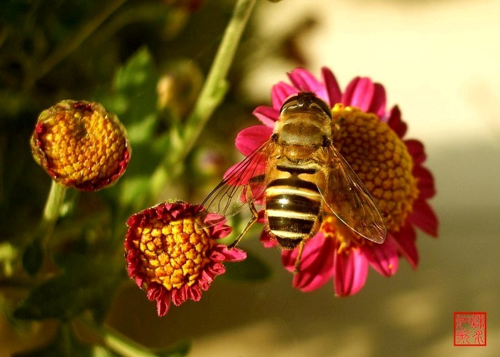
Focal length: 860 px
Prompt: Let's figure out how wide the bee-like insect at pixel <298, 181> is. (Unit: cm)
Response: Just about 1.5 cm.

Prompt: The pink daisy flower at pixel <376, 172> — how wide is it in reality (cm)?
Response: 2.0 cm or so.

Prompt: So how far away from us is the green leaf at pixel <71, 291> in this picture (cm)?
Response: I'd estimate 7.8 cm.

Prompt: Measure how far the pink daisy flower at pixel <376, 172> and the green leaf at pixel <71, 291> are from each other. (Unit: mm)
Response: My estimate is 30 mm.

